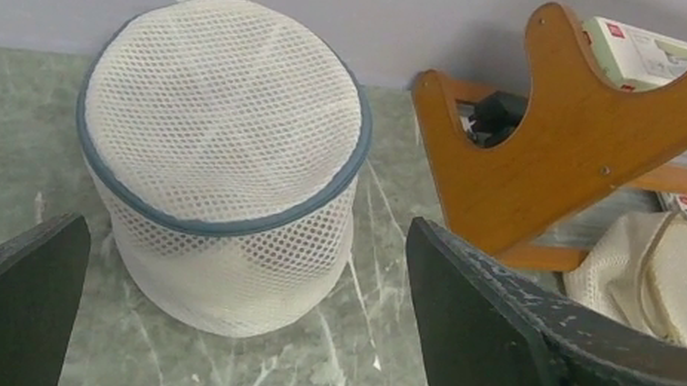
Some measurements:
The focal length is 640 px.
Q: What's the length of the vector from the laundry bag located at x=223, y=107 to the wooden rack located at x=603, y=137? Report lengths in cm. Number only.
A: 24.5
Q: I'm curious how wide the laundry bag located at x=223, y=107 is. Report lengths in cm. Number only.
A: 15.1
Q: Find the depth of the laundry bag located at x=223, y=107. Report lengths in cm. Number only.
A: 36.6
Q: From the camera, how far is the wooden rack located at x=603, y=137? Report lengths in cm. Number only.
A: 40.9
